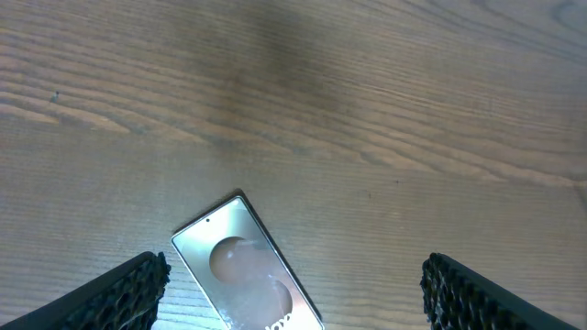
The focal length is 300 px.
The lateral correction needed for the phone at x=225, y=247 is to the left.
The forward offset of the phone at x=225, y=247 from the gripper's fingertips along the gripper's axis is 6.0in.
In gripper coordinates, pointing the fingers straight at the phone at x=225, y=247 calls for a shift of 2.7in left and 4.9in down.
